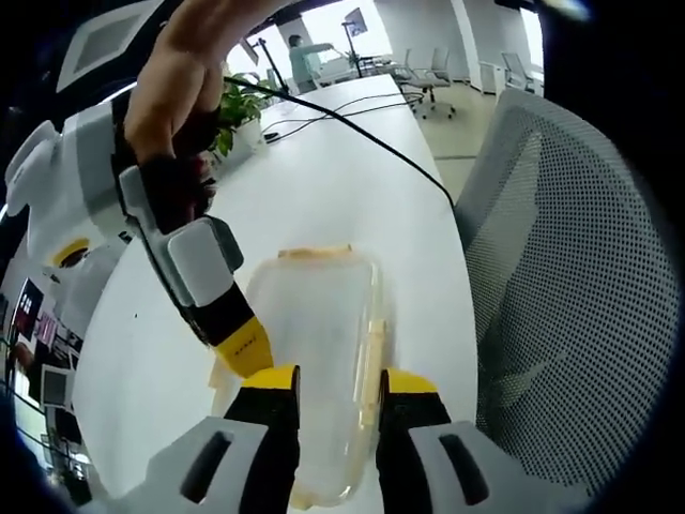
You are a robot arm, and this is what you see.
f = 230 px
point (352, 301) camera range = 0.222 meters
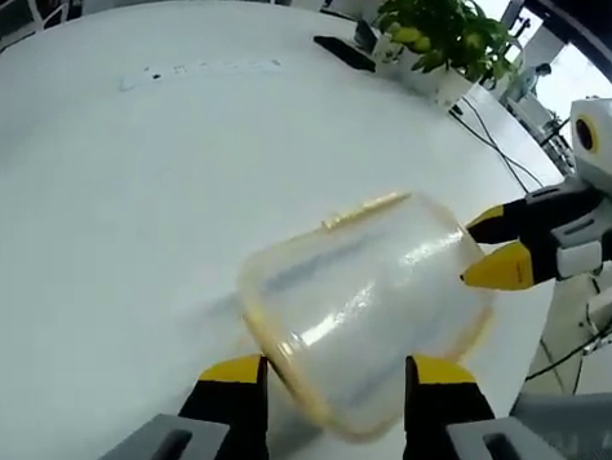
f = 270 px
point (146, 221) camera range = 0.191 meters
